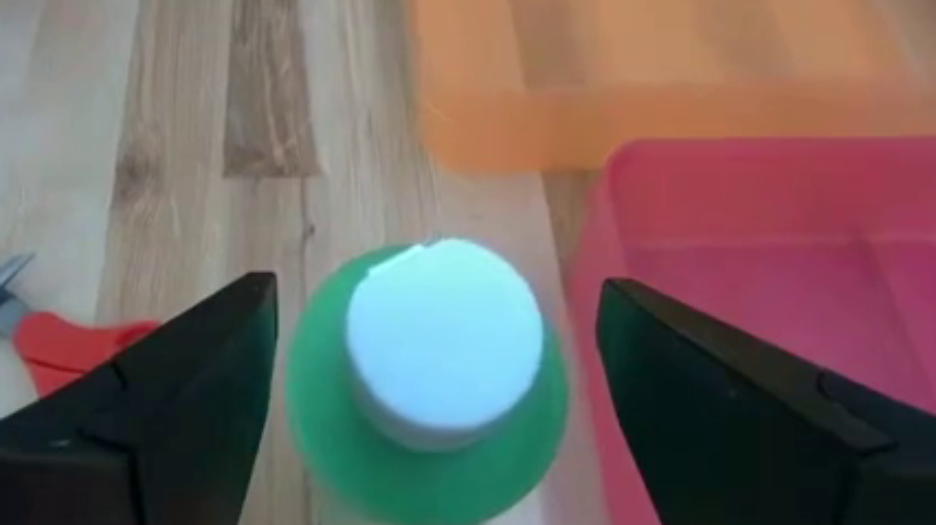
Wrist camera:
The white cap seen at (436, 343) is located 1.4 cm from the end effector's fingertips.
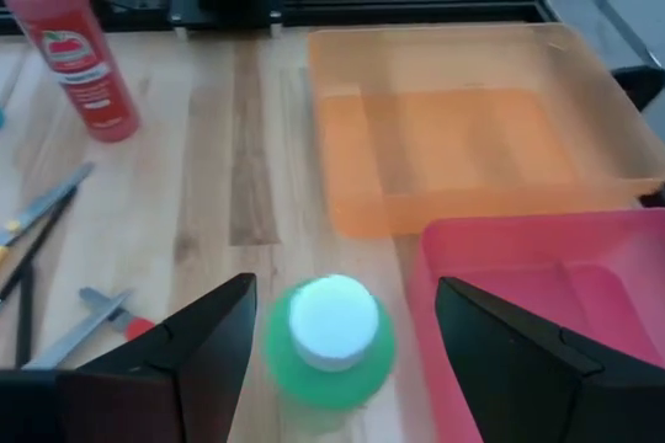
The pink tray seen at (568, 307) is located 26.7 cm from the end effector's fingertips.
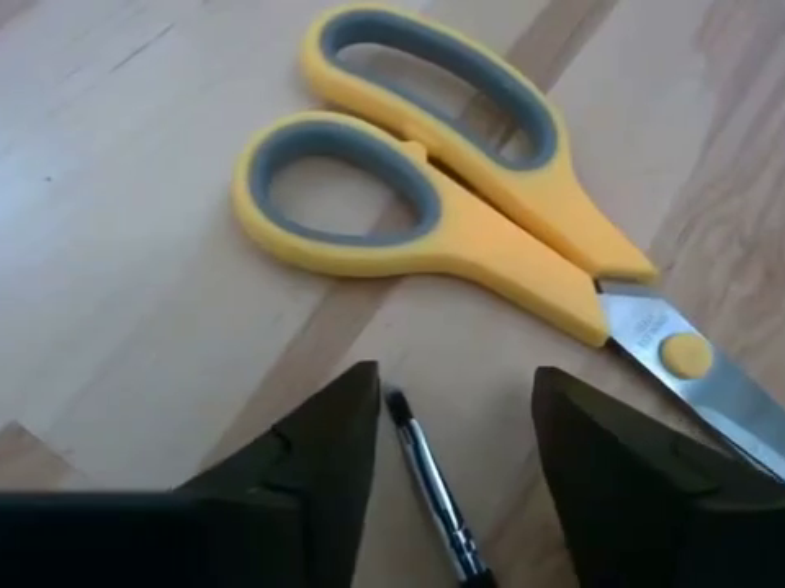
The thin dark-handled brush seen at (424, 474) is located 2.0 cm from the end effector's fingertips.
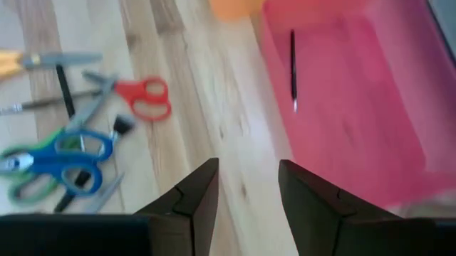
The scissors seen at (146, 96) is located 23.1 cm from the end effector's fingertips.
